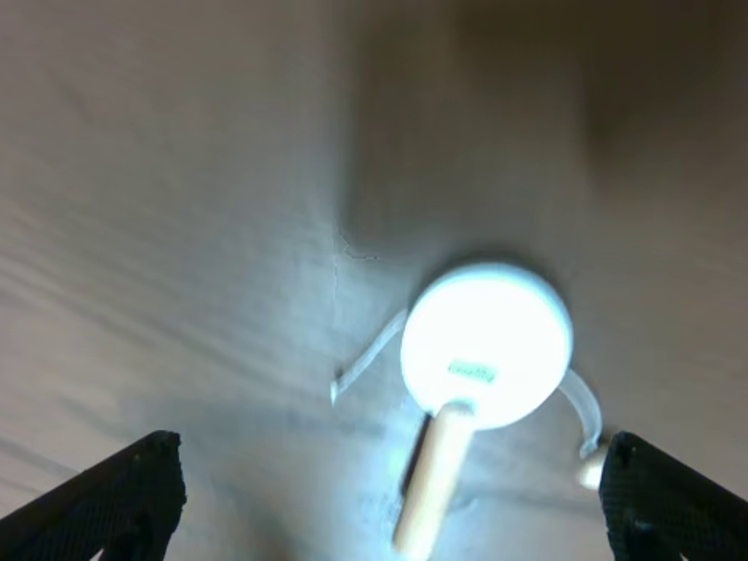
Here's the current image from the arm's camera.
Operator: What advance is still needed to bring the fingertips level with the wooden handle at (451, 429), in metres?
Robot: 0.051
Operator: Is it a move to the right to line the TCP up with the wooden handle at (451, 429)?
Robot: Yes
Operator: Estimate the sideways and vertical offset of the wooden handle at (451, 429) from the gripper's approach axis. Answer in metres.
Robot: 0.021 to the right / 0.038 down
